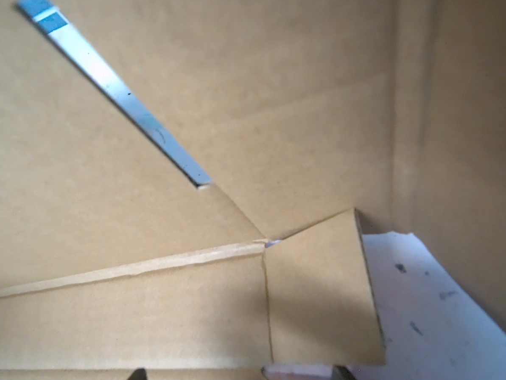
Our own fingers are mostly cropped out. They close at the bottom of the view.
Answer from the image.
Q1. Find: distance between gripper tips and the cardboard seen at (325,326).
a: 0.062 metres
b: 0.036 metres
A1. b

